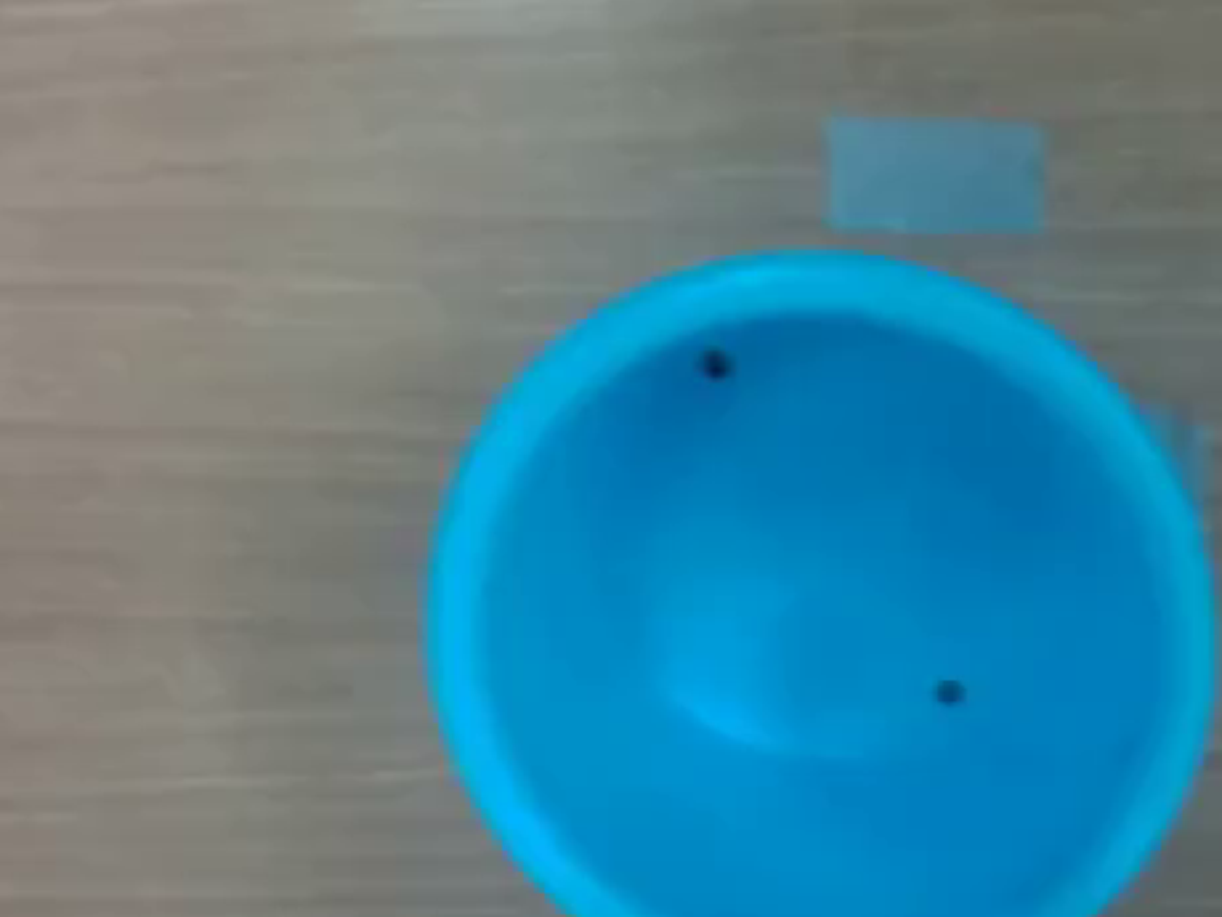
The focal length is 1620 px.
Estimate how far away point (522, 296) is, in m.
0.267
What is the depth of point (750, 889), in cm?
23.3
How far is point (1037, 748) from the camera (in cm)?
24.3
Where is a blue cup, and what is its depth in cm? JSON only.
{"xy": [822, 615], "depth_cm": 27.3}
